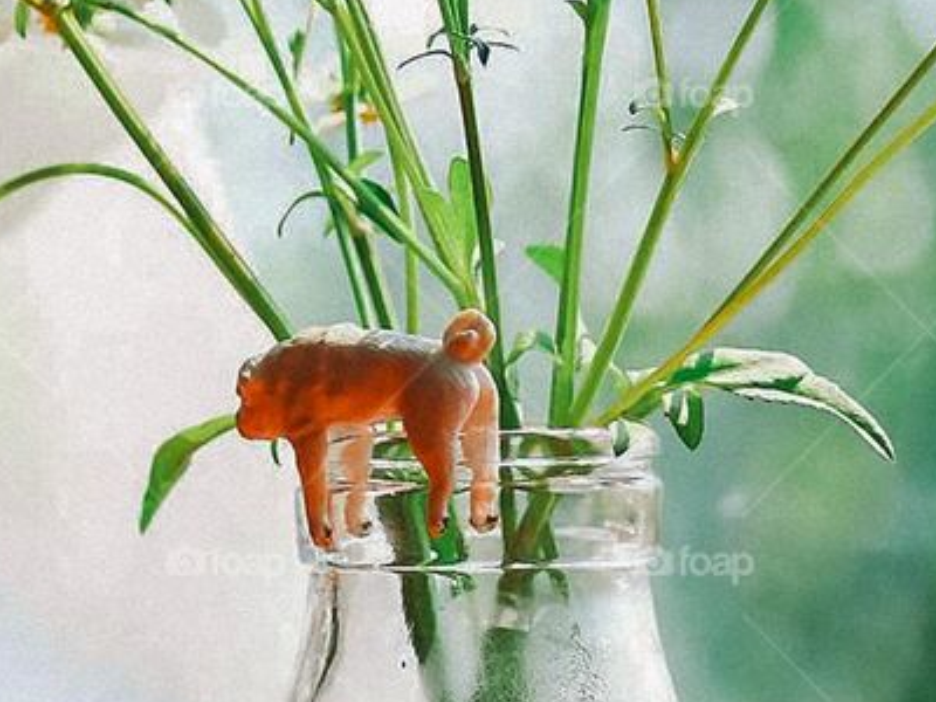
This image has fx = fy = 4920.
The bouquet of flowers sits 69 centimeters from the camera.
Taking depth into account, the orange toy animal located at column 370, row 401 and the jar neck located at column 527, row 504 are 3 centimeters apart.
Of the point at column 815, row 242 and the jar neck, nearest the camera position is the jar neck.
The picture puts the point at column 452, row 665 at a depth of 65 centimeters.
The depth of the point at column 260, row 558 minus the depth of the orange toy animal located at column 370, row 401 comes out to 10 centimeters.
